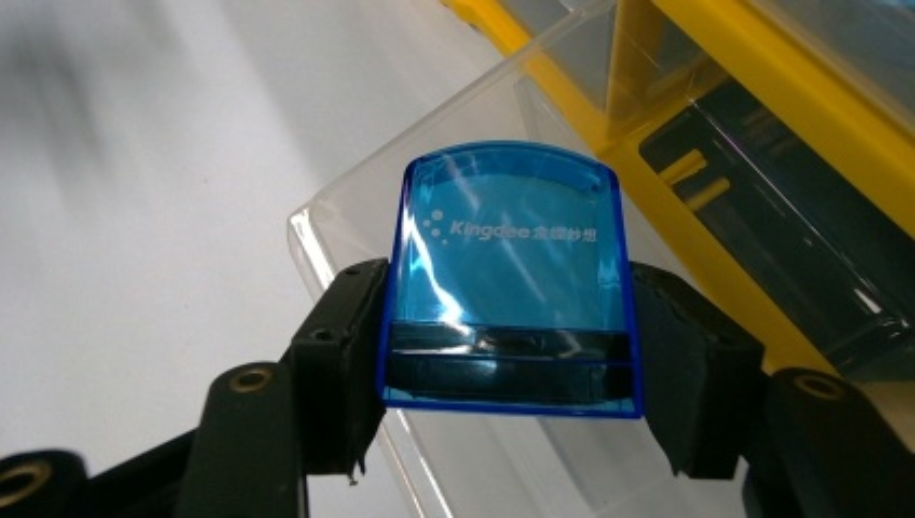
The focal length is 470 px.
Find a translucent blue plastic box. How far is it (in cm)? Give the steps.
Pixel: (508, 292)
Opposite edges: (509, 413), (521, 144)
Size in the image = √((521 - 509)² + (413 - 144)²) = 269 px
Actual size ≈ 5.0 cm
Depth = focal length × actual size / size in the image = 470 × 5.0 / 269 = 8.7 cm
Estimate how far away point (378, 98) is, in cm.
25.7
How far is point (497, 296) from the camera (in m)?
0.084
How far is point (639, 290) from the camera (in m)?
0.087
